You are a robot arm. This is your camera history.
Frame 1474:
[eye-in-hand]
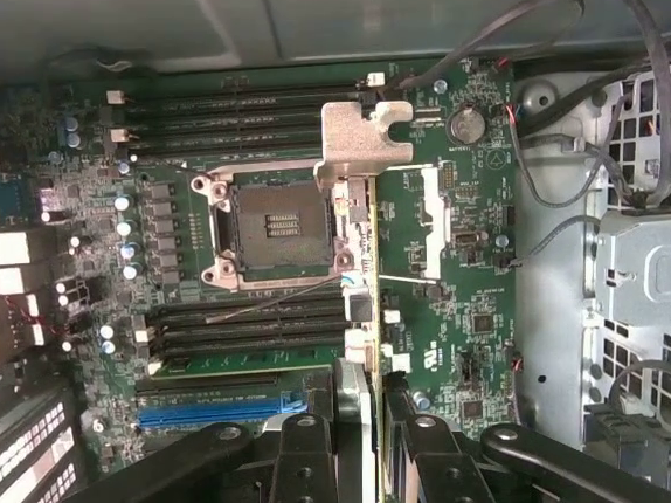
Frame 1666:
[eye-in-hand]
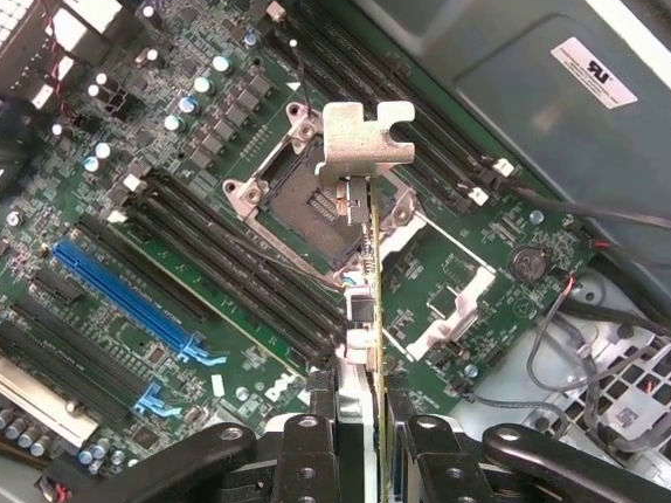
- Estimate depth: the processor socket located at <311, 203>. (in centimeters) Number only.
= 26.2
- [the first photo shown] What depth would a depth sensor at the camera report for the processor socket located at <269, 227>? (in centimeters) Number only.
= 27.7
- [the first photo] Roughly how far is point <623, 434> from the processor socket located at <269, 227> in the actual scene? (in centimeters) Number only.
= 22.0
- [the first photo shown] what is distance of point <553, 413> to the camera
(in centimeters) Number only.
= 32.5
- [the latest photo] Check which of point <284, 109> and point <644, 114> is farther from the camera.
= point <284, 109>
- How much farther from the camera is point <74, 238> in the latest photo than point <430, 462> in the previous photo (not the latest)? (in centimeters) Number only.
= 17.4
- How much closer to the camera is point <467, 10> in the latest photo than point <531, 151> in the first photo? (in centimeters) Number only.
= 11.5
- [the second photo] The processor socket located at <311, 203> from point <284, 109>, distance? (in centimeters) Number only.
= 5.5
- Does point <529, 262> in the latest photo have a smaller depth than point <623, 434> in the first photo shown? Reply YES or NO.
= NO
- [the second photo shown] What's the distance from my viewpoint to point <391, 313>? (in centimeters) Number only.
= 27.7
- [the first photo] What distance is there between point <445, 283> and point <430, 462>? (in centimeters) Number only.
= 21.0
